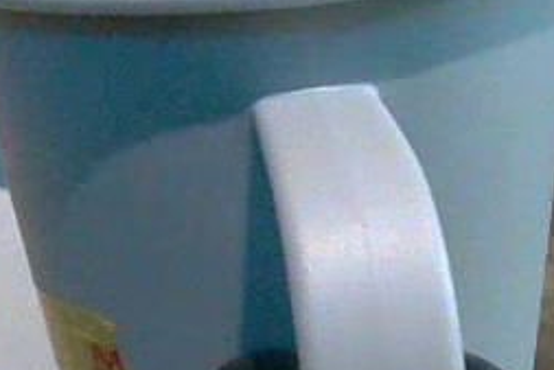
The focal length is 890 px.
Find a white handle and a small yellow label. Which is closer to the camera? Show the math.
White handle: at (358, 215), depth: about 7.2 cm
Small yellow label: at (84, 336), depth: about 11.9 cm
Depths: 7.2 < 11.9
Closer: white handle
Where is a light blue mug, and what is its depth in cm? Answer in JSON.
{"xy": [274, 103], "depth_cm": 8.4}
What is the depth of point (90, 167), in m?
0.10
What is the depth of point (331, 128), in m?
0.08
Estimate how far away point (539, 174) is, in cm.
11.3
